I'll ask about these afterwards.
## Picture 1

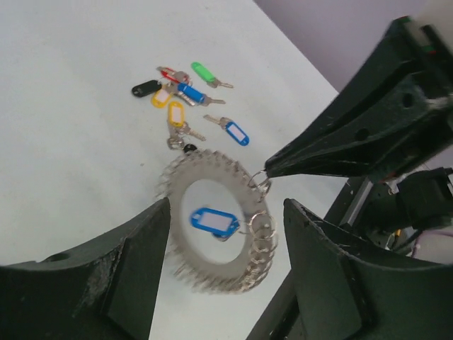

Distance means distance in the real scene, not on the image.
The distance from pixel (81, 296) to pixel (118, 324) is 1.1 inches.
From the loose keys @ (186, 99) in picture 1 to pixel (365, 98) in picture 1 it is 12.7 inches.
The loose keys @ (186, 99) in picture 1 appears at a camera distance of 17.6 inches.
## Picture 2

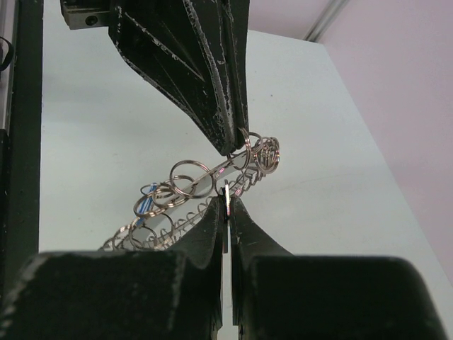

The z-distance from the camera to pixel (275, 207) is 18.9 inches.
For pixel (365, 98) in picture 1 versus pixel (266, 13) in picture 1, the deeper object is pixel (266, 13) in picture 1.
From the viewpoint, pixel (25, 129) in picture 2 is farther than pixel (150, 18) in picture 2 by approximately 10.1 inches.
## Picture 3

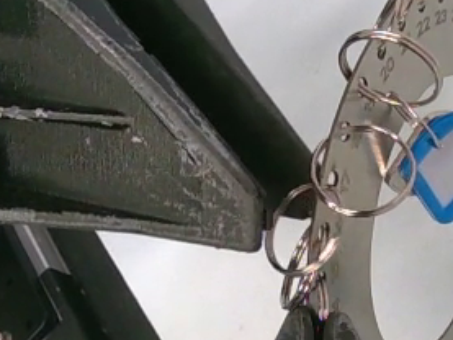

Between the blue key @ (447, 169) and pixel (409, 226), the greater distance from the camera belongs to pixel (409, 226).
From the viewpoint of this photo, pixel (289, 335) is 4.8 inches away.
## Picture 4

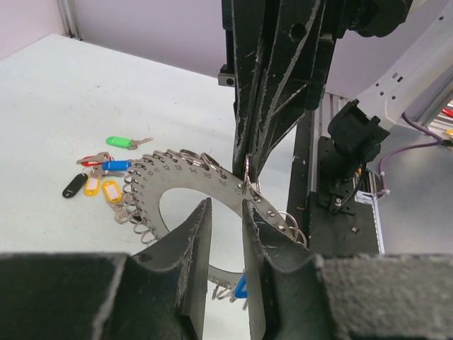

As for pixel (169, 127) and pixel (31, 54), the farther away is pixel (31, 54).
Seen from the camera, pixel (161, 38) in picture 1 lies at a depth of 19.1 inches.
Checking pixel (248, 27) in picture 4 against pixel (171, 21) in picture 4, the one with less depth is pixel (248, 27) in picture 4.
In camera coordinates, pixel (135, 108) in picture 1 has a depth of 15.7 inches.
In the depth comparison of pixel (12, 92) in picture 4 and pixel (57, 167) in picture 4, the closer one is pixel (57, 167) in picture 4.
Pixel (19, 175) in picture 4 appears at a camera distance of 17.3 inches.
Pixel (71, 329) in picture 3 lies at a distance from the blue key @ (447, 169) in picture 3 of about 12.0 inches.
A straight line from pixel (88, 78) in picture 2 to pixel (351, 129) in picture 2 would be 22.6 inches long.
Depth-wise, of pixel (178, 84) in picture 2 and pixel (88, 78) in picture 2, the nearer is pixel (178, 84) in picture 2.
